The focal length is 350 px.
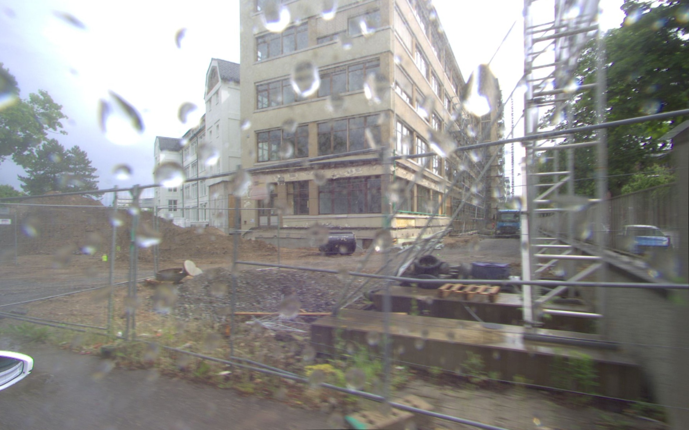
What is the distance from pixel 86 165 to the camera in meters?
69.9

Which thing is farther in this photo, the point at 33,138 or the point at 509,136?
the point at 33,138

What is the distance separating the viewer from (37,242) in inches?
707

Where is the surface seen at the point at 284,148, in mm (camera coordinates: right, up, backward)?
(-4855, 5598, -28055)

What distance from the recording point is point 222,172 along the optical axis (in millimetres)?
39950

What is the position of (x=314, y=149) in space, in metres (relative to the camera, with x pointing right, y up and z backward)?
(-2.29, 5.25, -26.51)

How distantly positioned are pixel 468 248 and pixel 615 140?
9.39 meters

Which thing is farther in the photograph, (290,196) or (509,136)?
(290,196)

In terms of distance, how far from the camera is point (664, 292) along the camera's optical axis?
255 cm

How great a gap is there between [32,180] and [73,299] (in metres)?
81.0

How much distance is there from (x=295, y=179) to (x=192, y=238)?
11090mm

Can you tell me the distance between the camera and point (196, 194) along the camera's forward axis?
6760cm

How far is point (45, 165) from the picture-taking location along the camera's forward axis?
222ft

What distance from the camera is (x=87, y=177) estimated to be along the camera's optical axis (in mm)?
71486

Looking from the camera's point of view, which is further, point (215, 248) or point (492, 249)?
point (492, 249)

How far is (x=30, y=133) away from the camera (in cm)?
1837

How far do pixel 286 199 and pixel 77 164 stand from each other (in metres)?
63.7

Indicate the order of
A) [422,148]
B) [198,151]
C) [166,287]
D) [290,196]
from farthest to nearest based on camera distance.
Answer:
1. [198,151]
2. [422,148]
3. [290,196]
4. [166,287]

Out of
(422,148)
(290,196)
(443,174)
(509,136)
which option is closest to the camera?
(509,136)

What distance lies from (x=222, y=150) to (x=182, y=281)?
34.6 metres

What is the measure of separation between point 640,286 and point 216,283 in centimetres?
692

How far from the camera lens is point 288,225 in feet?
90.3

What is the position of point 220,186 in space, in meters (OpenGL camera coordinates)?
(-14.83, 4.01, -41.95)
